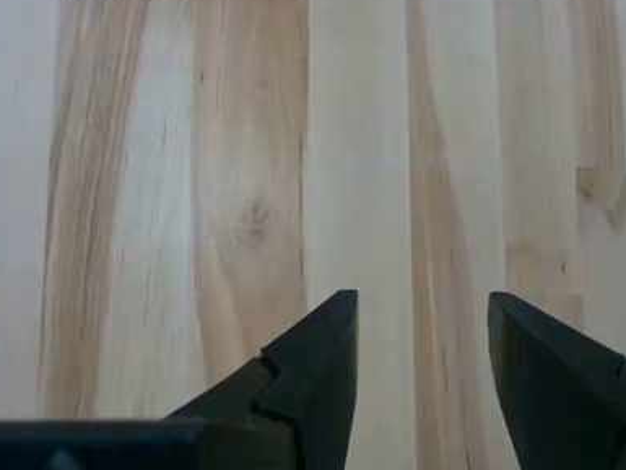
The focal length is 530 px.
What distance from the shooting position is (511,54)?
0.236 meters

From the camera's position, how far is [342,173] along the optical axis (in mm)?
209

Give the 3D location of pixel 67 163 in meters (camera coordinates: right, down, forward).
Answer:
(-0.080, -0.024, 0.184)

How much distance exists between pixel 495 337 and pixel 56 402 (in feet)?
0.477

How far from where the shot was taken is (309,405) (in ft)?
0.212

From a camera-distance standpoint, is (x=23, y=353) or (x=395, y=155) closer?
(x=23, y=353)

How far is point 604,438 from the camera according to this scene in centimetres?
5.9

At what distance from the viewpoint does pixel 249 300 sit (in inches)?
7.72

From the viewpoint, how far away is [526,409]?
0.268 ft

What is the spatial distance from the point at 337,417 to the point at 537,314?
3.8cm

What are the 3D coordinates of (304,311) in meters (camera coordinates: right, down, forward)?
(-0.002, 0.029, 0.201)

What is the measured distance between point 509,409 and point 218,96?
0.500 feet

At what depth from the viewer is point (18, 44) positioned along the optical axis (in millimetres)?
182

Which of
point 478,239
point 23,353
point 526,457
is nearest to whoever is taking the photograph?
point 526,457

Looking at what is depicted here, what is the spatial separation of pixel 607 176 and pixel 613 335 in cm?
7.9

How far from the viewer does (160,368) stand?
0.613 feet

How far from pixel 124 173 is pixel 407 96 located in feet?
0.377

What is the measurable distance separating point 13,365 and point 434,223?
157mm

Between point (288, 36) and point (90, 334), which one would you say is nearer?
point (90, 334)

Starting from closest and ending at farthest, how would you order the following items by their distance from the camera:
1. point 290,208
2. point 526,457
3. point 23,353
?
point 526,457 < point 23,353 < point 290,208

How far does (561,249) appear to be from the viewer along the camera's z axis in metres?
0.235

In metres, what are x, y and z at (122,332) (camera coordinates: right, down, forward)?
(-0.062, 0.032, 0.185)
